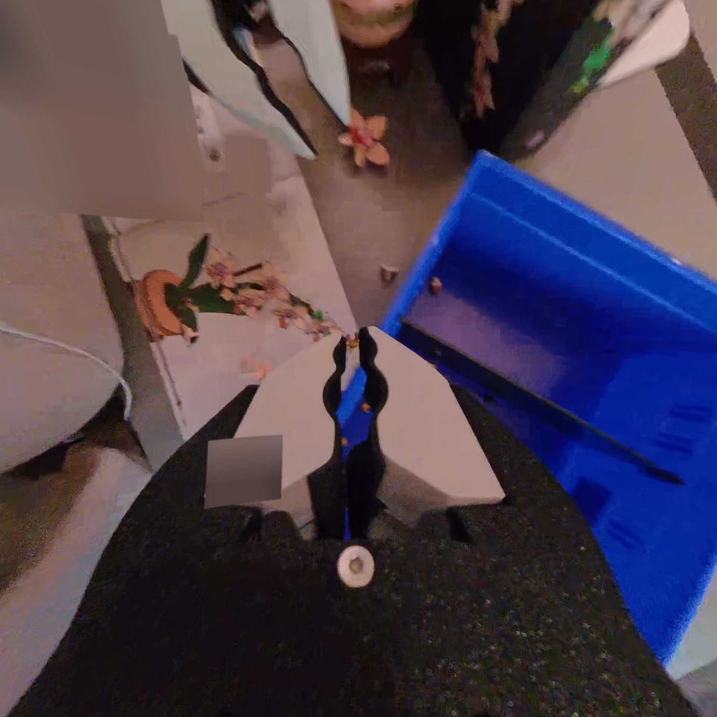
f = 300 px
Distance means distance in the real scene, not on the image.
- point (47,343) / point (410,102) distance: 34 cm
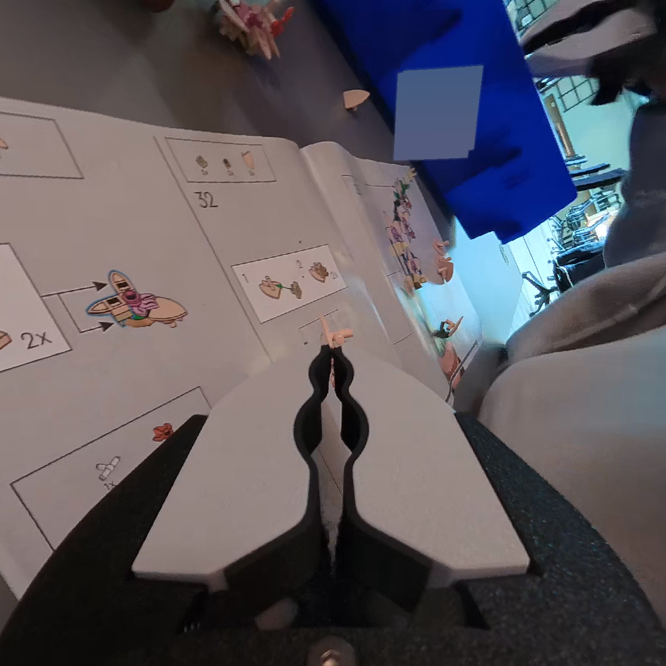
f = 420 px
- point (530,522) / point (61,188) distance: 14 cm
